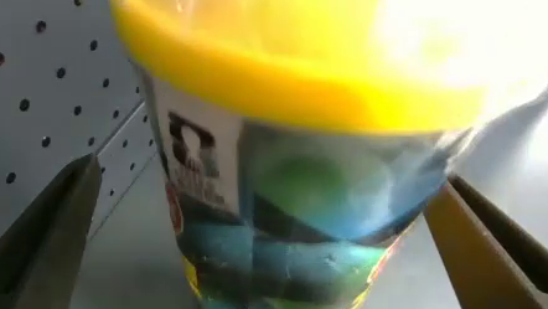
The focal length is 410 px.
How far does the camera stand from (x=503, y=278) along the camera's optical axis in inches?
3.57

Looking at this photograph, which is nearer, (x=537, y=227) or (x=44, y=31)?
(x=44, y=31)

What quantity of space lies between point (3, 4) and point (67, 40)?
38 mm

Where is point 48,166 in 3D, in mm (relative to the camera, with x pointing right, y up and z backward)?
(-119, -6, -205)

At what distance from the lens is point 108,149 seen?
25.0 centimetres

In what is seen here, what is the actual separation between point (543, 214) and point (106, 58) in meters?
0.289

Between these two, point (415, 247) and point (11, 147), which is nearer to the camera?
point (11, 147)

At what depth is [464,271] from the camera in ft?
0.346

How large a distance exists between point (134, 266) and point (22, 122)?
11.0 cm

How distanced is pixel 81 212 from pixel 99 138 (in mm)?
149

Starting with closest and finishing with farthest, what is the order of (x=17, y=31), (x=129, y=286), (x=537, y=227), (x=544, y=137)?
1. (x=17, y=31)
2. (x=129, y=286)
3. (x=537, y=227)
4. (x=544, y=137)

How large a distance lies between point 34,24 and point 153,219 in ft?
0.457

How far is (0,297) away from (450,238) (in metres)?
0.106

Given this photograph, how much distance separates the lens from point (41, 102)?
190 mm

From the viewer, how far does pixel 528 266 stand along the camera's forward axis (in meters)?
0.094

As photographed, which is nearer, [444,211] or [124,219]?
[444,211]

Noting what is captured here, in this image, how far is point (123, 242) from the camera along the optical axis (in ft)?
0.834

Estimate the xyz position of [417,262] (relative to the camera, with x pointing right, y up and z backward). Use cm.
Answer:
(8.6, -6.6, -25.6)

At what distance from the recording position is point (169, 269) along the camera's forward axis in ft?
0.802

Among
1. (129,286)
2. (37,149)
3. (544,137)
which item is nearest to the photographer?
(37,149)

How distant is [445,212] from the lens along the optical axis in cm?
11.4

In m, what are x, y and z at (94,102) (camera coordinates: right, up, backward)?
(-0.102, 0.030, -0.227)

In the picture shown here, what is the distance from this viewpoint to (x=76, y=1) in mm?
198
